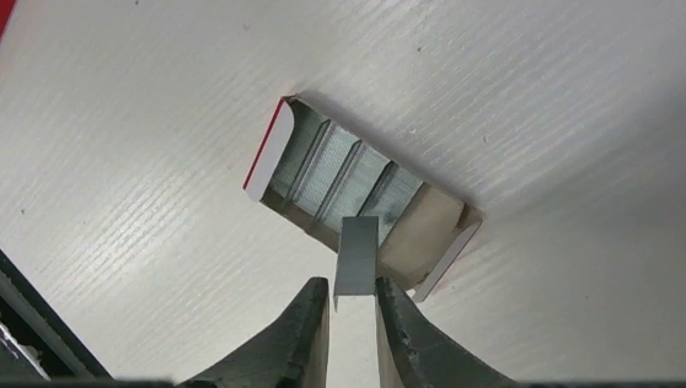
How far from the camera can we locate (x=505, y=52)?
15.6 cm

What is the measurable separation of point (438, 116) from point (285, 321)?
9.1cm

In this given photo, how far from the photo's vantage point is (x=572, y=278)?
170mm

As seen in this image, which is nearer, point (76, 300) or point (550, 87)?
point (550, 87)

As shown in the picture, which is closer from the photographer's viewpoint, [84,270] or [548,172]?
[548,172]

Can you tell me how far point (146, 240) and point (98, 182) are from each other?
3.2 cm

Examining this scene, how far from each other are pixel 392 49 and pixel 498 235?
6.9 cm

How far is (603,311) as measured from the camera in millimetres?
170

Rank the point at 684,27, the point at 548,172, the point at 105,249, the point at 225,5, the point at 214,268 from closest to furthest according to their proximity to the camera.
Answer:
the point at 684,27 < the point at 548,172 < the point at 225,5 < the point at 214,268 < the point at 105,249

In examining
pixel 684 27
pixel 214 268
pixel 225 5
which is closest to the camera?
pixel 684 27

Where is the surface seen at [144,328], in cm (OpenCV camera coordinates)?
(-9.4, 6.4, 25.1)

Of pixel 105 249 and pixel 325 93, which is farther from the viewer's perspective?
pixel 105 249

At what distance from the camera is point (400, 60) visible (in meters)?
0.168

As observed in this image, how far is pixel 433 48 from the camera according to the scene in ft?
0.537

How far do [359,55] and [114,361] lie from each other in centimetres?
20.2

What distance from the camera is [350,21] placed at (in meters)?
0.170

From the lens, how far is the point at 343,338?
8.28 inches

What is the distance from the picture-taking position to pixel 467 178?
0.564ft

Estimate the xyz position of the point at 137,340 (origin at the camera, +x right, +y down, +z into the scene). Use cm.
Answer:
(-10.0, 7.1, 25.6)

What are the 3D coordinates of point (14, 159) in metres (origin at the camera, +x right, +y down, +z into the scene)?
(-0.149, -0.016, 0.245)

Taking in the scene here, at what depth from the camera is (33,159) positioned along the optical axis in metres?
0.240

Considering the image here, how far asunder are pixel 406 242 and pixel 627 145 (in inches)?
2.91

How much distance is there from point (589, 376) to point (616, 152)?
0.080 metres
